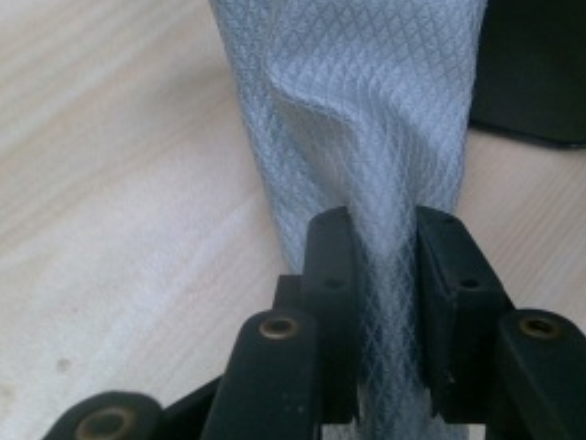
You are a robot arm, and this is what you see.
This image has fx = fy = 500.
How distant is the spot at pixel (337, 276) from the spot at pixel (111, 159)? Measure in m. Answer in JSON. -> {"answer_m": 0.10}
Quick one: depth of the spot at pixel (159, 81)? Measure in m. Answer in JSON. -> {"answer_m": 0.16}
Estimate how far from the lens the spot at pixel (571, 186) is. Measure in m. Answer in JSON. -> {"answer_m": 0.17}
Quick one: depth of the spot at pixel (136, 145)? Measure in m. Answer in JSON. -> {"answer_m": 0.16}
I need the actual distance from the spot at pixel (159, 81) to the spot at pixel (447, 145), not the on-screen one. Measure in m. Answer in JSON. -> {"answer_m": 0.10}
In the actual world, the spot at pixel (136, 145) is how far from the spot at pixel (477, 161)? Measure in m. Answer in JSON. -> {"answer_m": 0.11}
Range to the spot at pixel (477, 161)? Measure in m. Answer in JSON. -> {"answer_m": 0.16}
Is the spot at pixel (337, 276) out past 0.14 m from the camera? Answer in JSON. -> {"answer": false}
